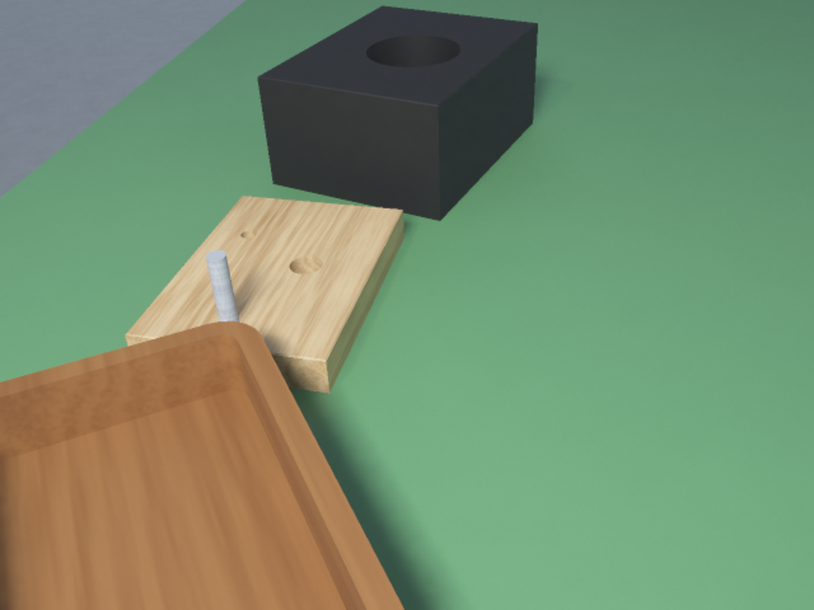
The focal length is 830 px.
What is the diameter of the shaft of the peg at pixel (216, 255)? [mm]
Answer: 7
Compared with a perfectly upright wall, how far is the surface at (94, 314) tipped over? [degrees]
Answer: 90
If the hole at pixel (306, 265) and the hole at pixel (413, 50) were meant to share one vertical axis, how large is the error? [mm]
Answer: 132
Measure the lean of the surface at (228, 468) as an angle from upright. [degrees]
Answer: 90
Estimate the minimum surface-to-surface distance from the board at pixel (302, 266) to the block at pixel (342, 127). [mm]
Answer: 19
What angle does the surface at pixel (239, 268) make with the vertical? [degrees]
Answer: 90
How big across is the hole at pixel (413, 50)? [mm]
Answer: 46
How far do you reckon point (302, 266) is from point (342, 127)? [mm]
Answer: 77
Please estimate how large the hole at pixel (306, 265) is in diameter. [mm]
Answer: 13
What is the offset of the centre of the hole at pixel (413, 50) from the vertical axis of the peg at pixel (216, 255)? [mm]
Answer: 174
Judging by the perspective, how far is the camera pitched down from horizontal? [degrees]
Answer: 36
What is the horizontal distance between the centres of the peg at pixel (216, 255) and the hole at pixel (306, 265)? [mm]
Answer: 43
